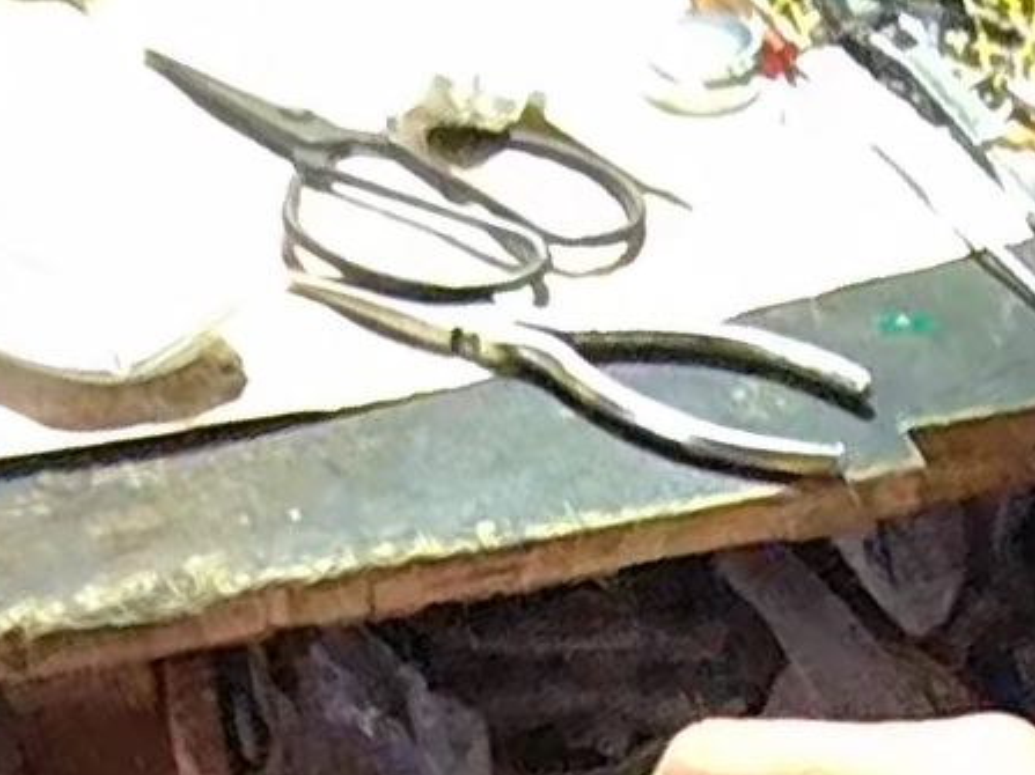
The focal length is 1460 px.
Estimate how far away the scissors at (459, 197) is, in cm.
45.6
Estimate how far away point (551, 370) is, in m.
0.370
